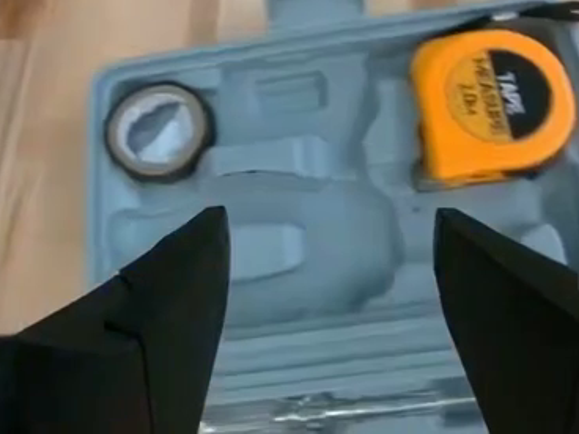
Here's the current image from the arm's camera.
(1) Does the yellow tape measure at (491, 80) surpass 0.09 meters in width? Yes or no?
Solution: no
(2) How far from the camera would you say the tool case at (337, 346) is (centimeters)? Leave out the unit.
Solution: 18.1
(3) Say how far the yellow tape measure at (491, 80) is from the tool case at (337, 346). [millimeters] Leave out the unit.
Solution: 115
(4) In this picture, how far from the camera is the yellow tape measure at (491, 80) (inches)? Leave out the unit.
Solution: 7.8
